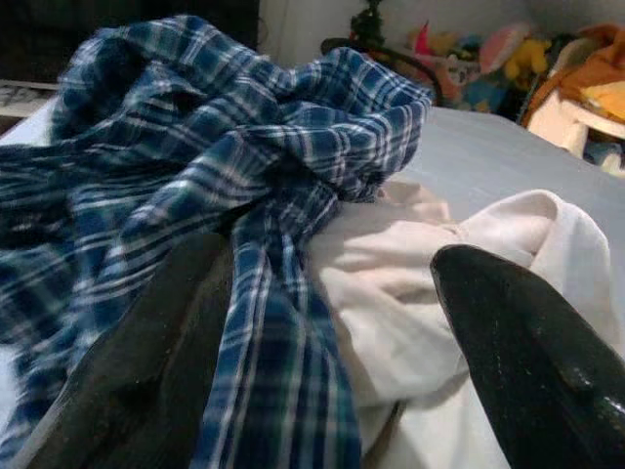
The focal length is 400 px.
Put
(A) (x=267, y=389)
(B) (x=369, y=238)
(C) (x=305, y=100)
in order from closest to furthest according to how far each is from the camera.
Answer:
(A) (x=267, y=389), (B) (x=369, y=238), (C) (x=305, y=100)

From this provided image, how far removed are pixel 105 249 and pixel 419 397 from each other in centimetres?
13.7

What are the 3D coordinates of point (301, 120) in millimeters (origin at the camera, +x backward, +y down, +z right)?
(-209, -61, -9)

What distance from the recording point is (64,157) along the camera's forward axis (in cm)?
18.6

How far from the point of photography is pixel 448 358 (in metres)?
0.159

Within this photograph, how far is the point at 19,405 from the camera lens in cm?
14.4

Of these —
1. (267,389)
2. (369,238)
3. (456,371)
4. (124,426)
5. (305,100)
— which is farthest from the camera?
(305,100)

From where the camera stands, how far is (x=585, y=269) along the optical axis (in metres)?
0.152

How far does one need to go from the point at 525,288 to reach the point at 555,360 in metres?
0.016

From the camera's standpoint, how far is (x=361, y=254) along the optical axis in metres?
0.190

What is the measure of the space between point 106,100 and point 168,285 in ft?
0.626

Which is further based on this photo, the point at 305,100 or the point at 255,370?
the point at 305,100

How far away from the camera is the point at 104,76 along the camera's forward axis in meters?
0.218

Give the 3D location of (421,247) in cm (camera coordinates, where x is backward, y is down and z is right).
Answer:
(-18.6, 0.5, 4.8)

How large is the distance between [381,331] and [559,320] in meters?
0.104

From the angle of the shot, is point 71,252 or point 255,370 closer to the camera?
point 255,370

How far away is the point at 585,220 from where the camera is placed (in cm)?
15.4

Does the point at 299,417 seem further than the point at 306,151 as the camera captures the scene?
No

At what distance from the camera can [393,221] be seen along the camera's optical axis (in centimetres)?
20.4

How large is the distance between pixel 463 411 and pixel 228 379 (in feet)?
0.296

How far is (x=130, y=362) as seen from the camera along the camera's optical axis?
0.060 metres

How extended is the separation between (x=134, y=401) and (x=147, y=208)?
11.4cm

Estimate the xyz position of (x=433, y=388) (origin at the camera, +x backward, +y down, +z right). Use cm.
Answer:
(-15.8, 6.0, 4.6)
